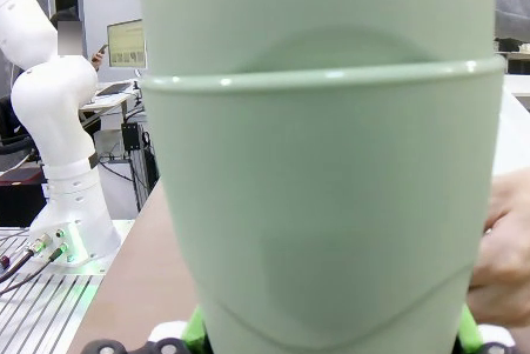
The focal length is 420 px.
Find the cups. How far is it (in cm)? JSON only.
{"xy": [321, 154], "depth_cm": 5.7}
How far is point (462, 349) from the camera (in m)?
0.094
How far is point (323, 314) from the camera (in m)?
0.067
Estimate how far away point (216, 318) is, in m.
0.079
